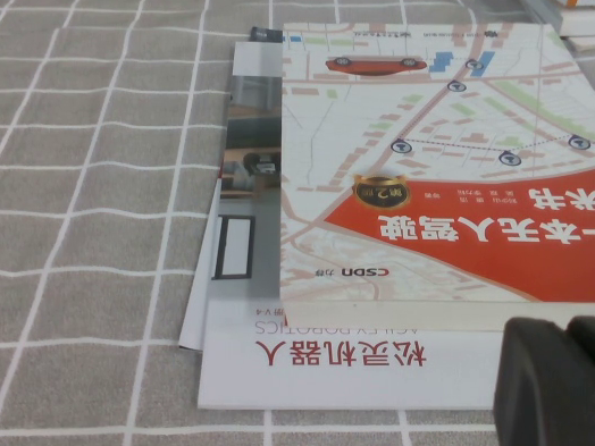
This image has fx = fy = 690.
1. Along the viewing direction, how far away is the spot at (89, 158)? Report lengths in millimeters.
Around 385 mm
2. How far away does the spot at (437, 245) sit from the point where this was shot? Report lengths in millimeters.
Around 284 mm
3. Is the spot at (73, 355) or the spot at (419, 16) the nearer one?
The spot at (73, 355)
4. How far are the spot at (89, 158) and the spot at (508, 263) from each other? Report lengths in millimeters.
Around 233 mm
5. Say the depth of the spot at (404, 331). Report lengths in millimeters.
Around 274 mm
6. I'd like the distance from the camera to the spot at (508, 263). Report lengths in millimeters.
Around 275 mm
7. How far away from the viewer does the spot at (112, 275) sit? Report lengths in millimeters.
Around 315 mm
